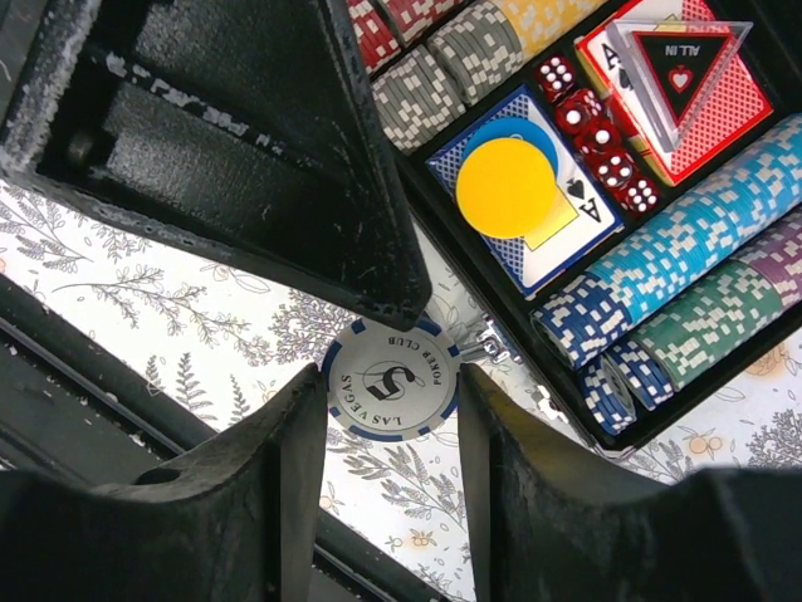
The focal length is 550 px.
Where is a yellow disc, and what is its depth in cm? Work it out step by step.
Position in the image: (505, 181)
Endpoints: (484, 232), (528, 144)
Apparent span = sqrt((528 - 484)^2 + (232 - 144)^2) = 98 px
Real span ≈ 4.9 cm
Distance from the camera = focal length * real span / apparent span = 550 * 4.9 / 98 = 27.5 cm
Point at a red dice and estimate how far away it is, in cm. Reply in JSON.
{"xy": [554, 74], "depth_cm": 27.8}
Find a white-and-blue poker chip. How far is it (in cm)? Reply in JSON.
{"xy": [391, 370], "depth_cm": 14.8}
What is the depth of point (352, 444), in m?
0.33
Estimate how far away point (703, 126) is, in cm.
28.3
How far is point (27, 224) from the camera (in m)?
0.31
